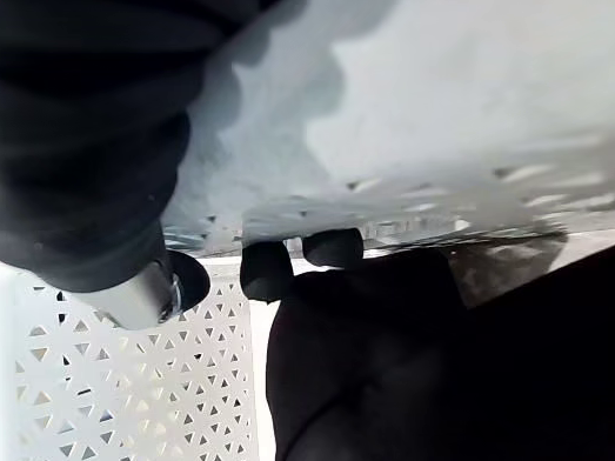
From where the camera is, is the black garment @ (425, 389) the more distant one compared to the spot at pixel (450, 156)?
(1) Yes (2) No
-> (1)
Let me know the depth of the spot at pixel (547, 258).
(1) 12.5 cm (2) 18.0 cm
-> (2)
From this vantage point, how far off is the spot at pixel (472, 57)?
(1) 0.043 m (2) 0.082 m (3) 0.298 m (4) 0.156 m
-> (1)
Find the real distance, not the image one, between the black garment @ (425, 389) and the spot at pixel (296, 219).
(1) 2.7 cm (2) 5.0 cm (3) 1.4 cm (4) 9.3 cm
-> (4)
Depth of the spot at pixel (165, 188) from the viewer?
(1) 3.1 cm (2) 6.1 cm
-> (2)
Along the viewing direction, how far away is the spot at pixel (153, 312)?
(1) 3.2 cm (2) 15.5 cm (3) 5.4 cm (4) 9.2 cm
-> (4)
